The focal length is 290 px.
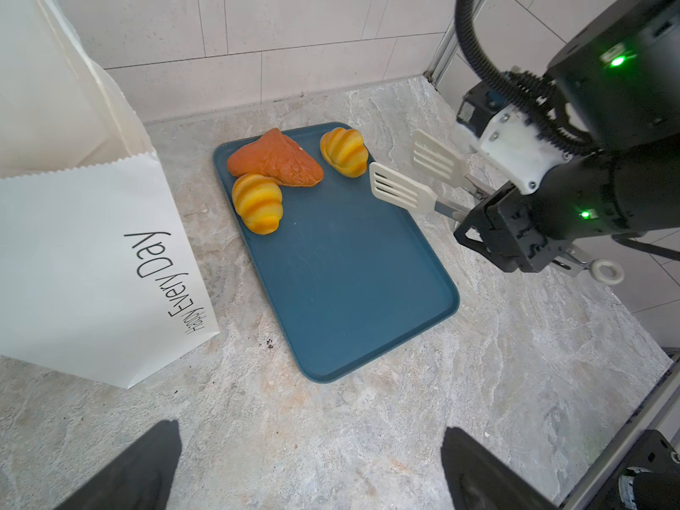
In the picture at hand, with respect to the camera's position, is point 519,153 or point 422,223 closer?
point 519,153

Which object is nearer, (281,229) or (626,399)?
(281,229)

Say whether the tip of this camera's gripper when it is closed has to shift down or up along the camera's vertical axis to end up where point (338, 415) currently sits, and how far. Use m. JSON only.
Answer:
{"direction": "down", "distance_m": 0.126}

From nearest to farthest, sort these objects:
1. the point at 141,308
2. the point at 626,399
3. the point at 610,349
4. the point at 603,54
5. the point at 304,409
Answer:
the point at 603,54 < the point at 141,308 < the point at 304,409 < the point at 626,399 < the point at 610,349

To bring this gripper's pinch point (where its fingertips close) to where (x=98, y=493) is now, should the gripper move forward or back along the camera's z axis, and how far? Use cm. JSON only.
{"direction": "back", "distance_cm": 3.6}

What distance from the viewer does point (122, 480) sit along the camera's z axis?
0.193 feet

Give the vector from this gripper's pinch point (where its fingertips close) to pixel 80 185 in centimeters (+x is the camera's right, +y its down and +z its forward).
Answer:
(-8.9, -8.1, 1.1)

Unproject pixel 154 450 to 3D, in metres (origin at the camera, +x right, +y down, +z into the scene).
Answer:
(-0.050, 0.049, 0.070)

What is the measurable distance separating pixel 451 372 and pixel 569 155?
276 mm

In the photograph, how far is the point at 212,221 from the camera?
405 millimetres

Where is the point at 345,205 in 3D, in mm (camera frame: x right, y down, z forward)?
(6, -75, 480)

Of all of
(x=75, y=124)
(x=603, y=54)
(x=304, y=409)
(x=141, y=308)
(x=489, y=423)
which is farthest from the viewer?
(x=489, y=423)

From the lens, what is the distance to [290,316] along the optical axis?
1.214ft

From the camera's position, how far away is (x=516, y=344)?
1.497 feet

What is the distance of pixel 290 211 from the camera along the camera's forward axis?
444 millimetres

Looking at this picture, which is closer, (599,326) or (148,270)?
(148,270)

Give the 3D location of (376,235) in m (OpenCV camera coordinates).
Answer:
(0.056, -0.027, 0.469)

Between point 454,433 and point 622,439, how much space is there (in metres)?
0.53

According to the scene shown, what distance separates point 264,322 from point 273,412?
0.10 metres

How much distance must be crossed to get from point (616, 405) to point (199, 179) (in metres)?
0.71

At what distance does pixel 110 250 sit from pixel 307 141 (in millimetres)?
437

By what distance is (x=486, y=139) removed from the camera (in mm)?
259

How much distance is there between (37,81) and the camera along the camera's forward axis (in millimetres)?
207

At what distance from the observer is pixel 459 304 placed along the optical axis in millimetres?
440

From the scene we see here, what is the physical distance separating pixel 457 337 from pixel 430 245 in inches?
5.38

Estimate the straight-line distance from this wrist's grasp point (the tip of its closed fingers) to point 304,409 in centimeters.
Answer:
26.8

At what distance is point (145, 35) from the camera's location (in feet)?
1.28
